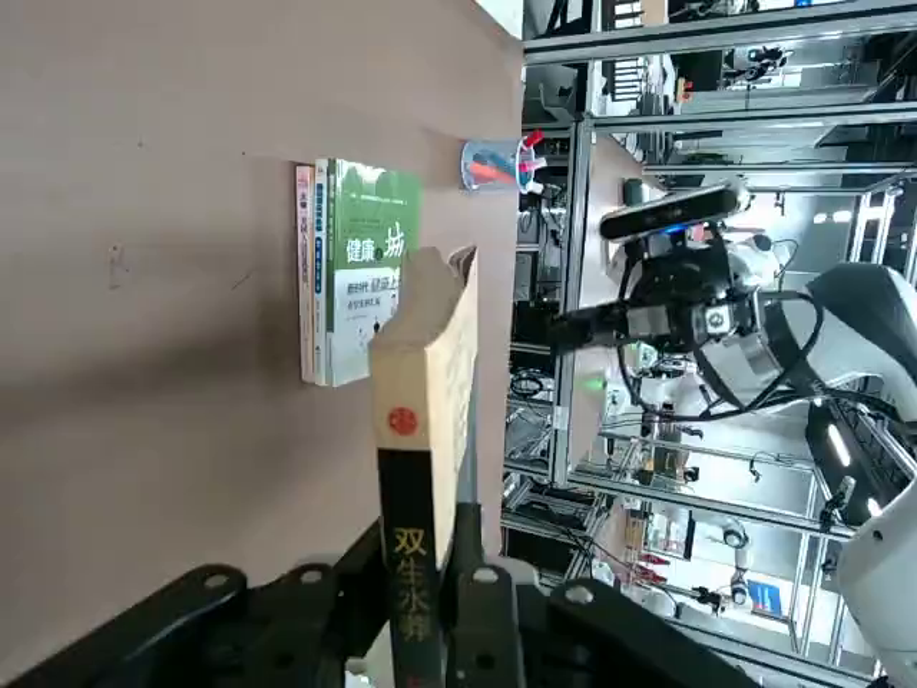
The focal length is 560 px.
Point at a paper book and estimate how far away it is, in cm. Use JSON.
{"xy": [304, 189], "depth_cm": 56.9}
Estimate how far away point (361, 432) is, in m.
0.733
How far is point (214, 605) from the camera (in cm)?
9.4
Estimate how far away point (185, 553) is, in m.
0.493
